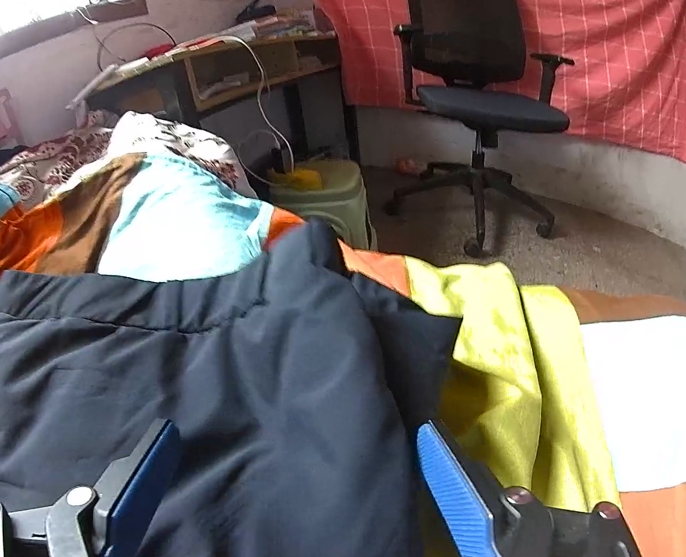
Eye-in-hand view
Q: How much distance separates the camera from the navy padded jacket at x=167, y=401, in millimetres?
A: I'd say 133 millimetres.
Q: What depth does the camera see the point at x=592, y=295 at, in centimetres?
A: Somewhere near 30.4 centimetres.
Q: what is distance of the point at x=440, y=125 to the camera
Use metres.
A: Estimated at 1.485 metres.
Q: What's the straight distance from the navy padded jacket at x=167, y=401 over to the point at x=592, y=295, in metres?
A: Around 0.381 metres.
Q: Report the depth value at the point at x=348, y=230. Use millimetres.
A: The point at x=348, y=230 sits about 870 millimetres away.
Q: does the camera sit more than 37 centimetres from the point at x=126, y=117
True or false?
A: True
